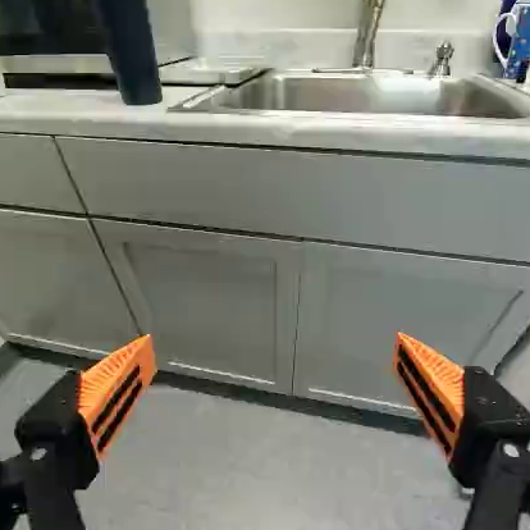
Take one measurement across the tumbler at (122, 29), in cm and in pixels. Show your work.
Actual size ≈ 7.0 cm
Endpoints: (106, 33), (150, 25)
Size in the image = √((150 - 106)² + (33 - 25)²) = 45 px
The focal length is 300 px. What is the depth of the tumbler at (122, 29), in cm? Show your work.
Depth = focal length · actual size / size in the image = 300 · 7.0 / 45 = 46.7 cm
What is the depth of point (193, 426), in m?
0.917
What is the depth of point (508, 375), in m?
0.632
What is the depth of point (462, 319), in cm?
60.5
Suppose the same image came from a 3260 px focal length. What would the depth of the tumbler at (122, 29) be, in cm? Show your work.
Depth = focal length · actual size / size in the image = 3260 · 7.0 / 45 = 507.1 cm
